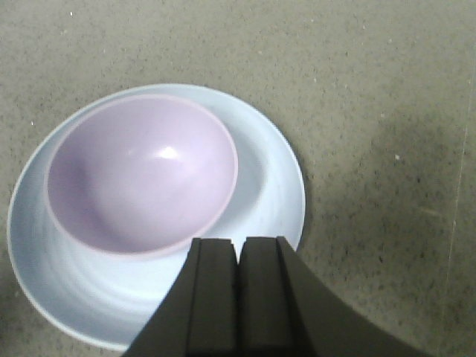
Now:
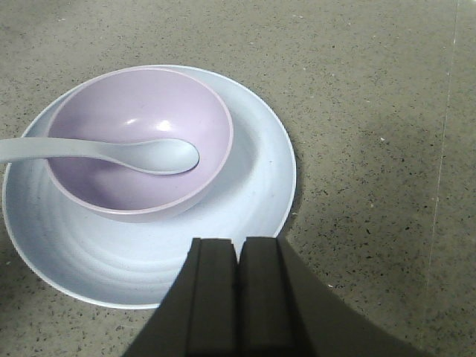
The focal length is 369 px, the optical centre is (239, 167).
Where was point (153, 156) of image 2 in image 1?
[158, 184]
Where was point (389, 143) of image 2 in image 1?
[404, 161]
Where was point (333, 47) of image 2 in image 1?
[346, 54]
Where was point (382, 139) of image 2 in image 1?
[397, 157]
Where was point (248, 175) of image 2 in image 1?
[256, 201]
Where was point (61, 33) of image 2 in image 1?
[64, 47]
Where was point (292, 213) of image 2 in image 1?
[302, 241]
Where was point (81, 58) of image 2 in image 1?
[85, 74]
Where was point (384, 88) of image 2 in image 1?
[399, 99]
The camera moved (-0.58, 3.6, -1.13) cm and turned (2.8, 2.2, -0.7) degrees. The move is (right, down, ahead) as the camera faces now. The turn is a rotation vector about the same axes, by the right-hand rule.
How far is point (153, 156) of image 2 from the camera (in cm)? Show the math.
Match in image 1: (158, 184)
Lens distortion: small
Without the rotation = (158, 184) rotated by (-2.8, -2.2, 0.7) degrees = (142, 201)
Shift in y = 201 − 156 = 45 px
Pixels from centre = 201 − 167 = 34 px
Depth = (focal length × move down − pixels from centre × move ahead) / shift = (369 × 3.6 − 34 × (-1.13)) / 45 = (1328.4 − (-38.42)) / 45 = 1366.82 / 45 = 30.4 cm
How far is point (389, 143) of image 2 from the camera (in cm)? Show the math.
Match in image 1: (404, 161)
Lens distortion: small
Without the rotation = (404, 161) rotated by (-2.8, -2.2, 0.7) degrees = (387, 181)
Shift in y = 181 − 143 = 38 px
Pixels from centre = 181 − 167 = 14 px
Depth = (focal length × move down − pixels from centre × move ahead) / shift = (369 × 3.6 − 14 × (-1.13)) / 38 = (1328.4 − (-15.82)) / 38 = 1344.22 / 38 = 35.4 cm
